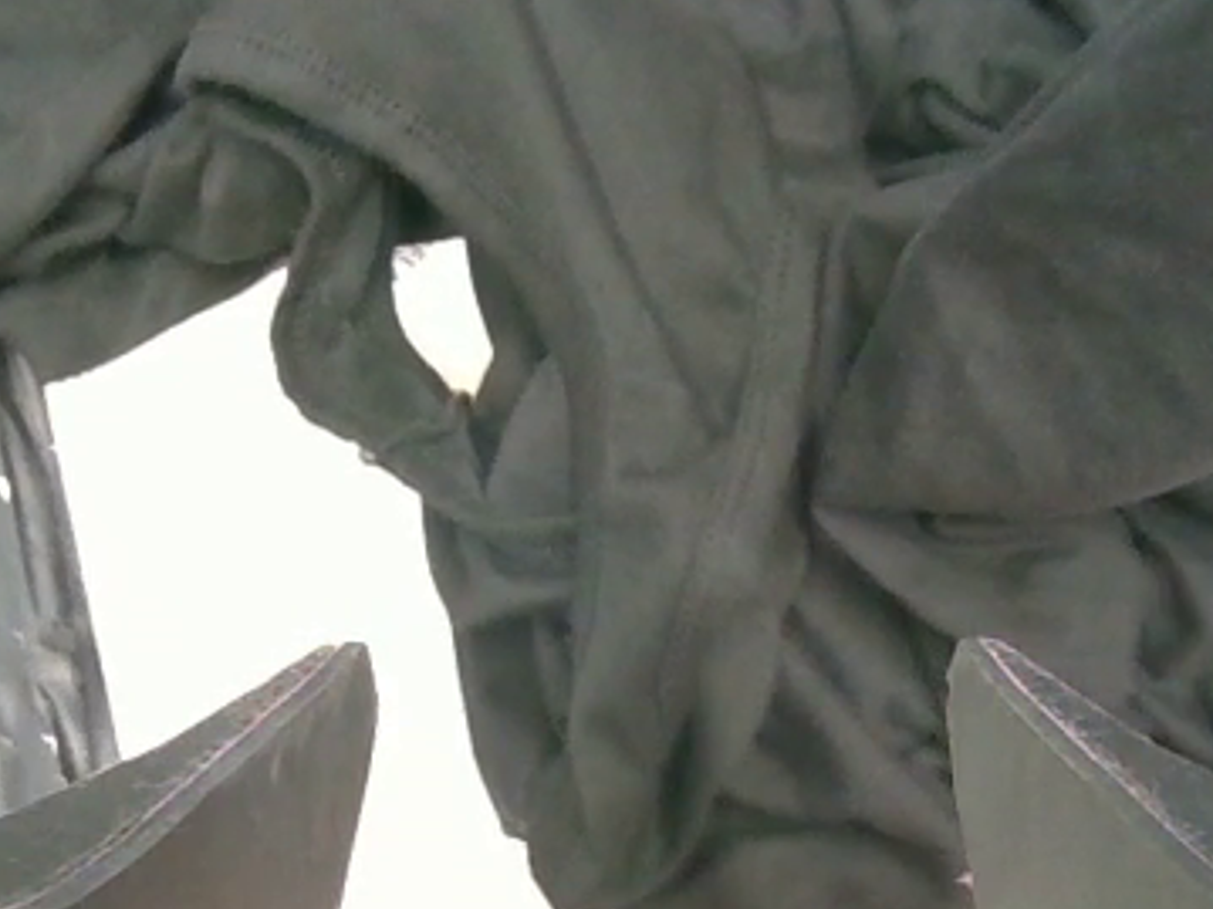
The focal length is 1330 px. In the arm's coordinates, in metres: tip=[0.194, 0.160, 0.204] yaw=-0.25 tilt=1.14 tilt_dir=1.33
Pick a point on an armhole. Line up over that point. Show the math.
Armhole: at (434, 319)
Spot straight below the gripper: (670, 768)
Gap right in the picture ≈ -0.066 m
Gap up in the picture ≈ 0.126 m
Picture right, in the arm's axes = (cos(yaw), sin(yaw)) = (cos(-0.25), sin(-0.25)) = (0.969, -0.247)
Picture up, in the arm's axes = (-sin(yaw), cos(yaw)) = (0.247, 0.969)
Move = gap right × picture right + gap up × picture up = -0.066 × (0.969, -0.247) + 0.126 × (0.247, 0.969) = (-0.033, 0.138) m
New position = tip + move = (0.194, 0.160) + (-0.033, 0.138) = (0.161, 0.298) m
Distance to move = √((-0.033)² + 0.138²) = 0.142 m
Lined up before moving (within 0.02 m)? 0.142 ≥ 0.02, so no
